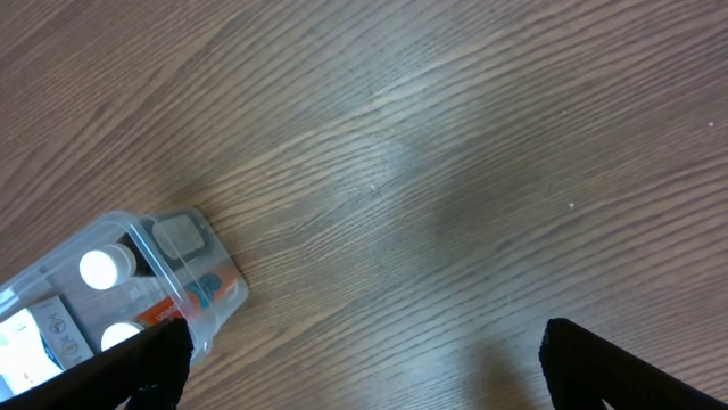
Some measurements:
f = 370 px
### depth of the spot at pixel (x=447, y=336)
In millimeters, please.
354

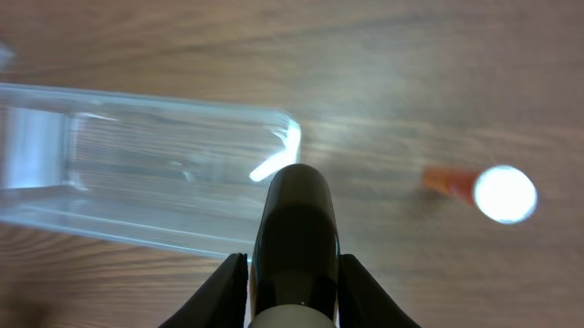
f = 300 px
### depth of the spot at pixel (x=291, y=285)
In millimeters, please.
84

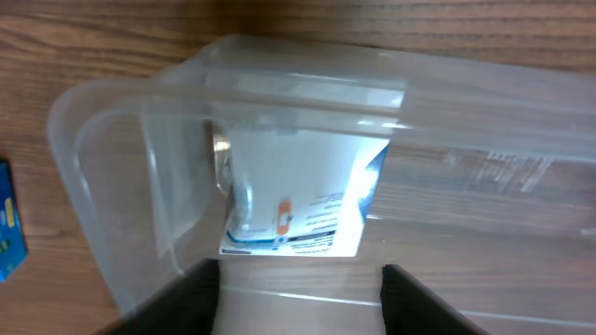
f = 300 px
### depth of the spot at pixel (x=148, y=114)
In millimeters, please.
175

